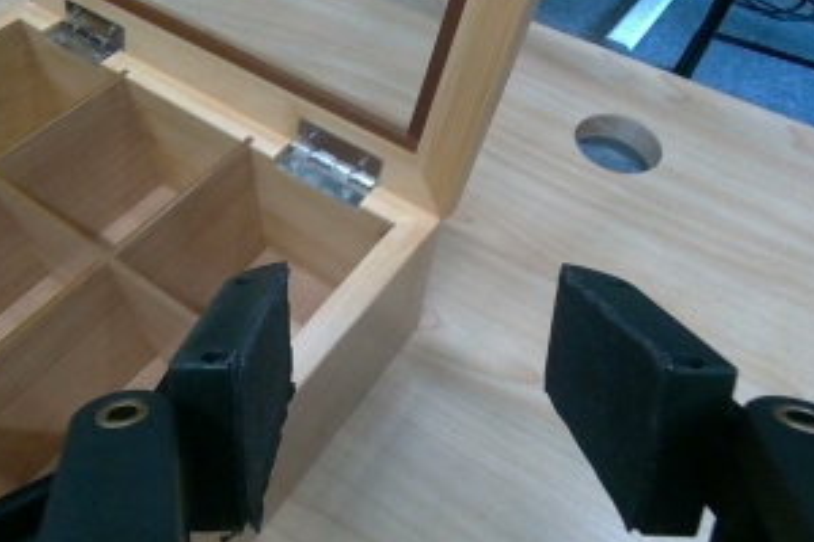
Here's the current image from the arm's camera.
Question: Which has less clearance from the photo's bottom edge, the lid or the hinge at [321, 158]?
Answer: The hinge

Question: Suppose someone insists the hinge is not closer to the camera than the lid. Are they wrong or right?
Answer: Wrong

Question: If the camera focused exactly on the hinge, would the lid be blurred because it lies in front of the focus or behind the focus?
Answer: Behind the focus

